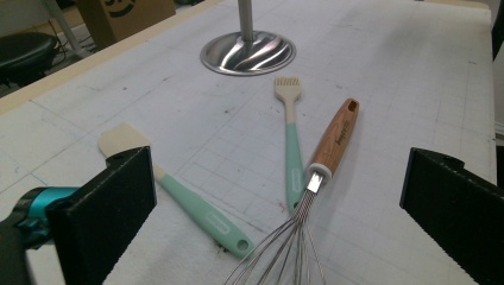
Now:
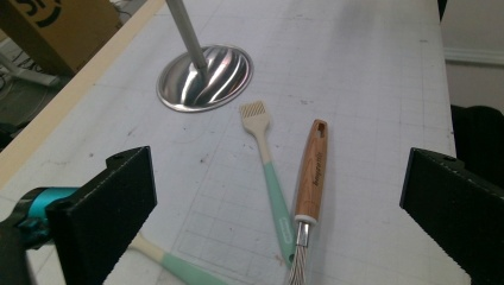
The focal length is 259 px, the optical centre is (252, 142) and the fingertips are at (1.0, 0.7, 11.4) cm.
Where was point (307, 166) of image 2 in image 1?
[331, 129]
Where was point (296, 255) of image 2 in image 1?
[302, 200]
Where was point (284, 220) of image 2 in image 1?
[297, 171]
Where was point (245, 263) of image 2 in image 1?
[245, 202]
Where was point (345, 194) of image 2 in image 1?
[366, 165]
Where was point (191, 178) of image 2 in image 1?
[212, 123]
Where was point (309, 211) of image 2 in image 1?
[326, 162]
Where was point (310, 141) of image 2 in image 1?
[339, 112]
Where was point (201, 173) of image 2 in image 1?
[222, 121]
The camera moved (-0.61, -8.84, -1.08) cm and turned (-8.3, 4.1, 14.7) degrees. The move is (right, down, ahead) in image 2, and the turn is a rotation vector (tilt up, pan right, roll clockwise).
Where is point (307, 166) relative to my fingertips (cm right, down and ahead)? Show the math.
In image 1: (331, 129)
Lens distortion: small
With the camera's turn undone = (331, 129) rotated by (8.3, -4.1, -14.7) degrees = (302, 74)
Parallax in y = 74 - 166 = -92 px
Pixels from centre = 74 - 142 = -68 px
Depth = (focal length * move down - pixels from centre * move ahead) / parallax = (259 * (-8.84) - (-68) * (-1.08)) / (-92) = (-2289.56 - 73.44) / (-92) = -2363 / (-92) = 25.7 cm
Right of the camera = (x - centre x) * depth / focal length = (307 - 252) * 25.7 / 259 = 5.5 cm
Down from the camera = (y - centre y) * depth / focal length = (166 - 142) * 25.7 / 259 = 2.4 cm
Offset = (right, down, depth) - fingertips = (5.5, 2.4, 25.7) - (1.0, 0.7, 11.4) = (4.5, 1.7, 14.3) cm
Is that point where the fingertips would close? no
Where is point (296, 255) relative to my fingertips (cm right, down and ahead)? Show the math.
In image 1: (302, 200)
Lens distortion: small
With the camera's turn undone = (302, 200) rotated by (8.3, -4.1, -14.7) degrees = (290, 150)
Parallax in y = 150 - 255 = -105 px
Pixels from centre = 150 - 142 = 8 px
Depth = (focal length * move down - pixels from centre * move ahead) / parallax = (259 * (-8.84) - 8 * (-1.08)) / (-105) = (-2289.56 - (-8.64)) / (-105) = -2280.92 / (-105) = 21.7 cm
Right of the camera = (x - centre x) * depth / focal length = (296 - 252) * 21.7 / 259 = 3.7 cm
Down from the camera = (y - centre y) * depth / focal length = (255 - 142) * 21.7 / 259 = 9.5 cm
Offset = (right, down, depth) - fingertips = (3.7, 9.5, 21.7) - (1.0, 0.7, 11.4) = (2.7, 8.8, 10.3) cm
Is that point where the fingertips would close? no
